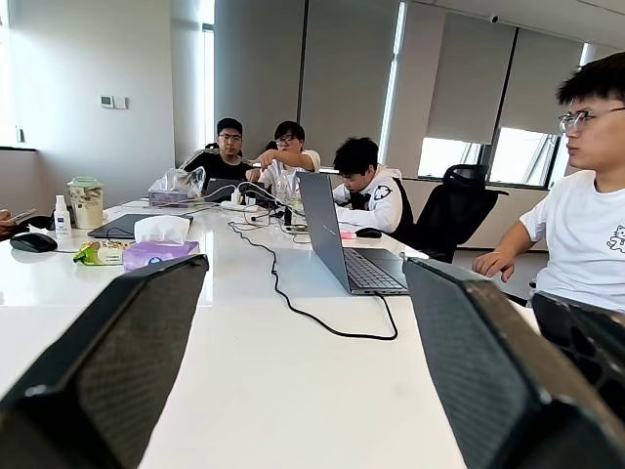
Is the spot at (246, 300) or the spot at (238, 324) the nearer one? -> spot at (238, 324)
Is the spot at (24, 261) nearer to the camera than the spot at (229, 443), or the other way round? -> spot at (229, 443)
If you measured straight from the spot at (246, 300) to the spot at (32, 342) with a ruler, what would you get? Use mm. Digits only. -> 270
i need the depth for the spot at (344, 323)
Use mm. Digits only. -> 465
Given 600 mm, is the spot at (211, 375) nearer the camera than that? Answer yes or no. -> Yes
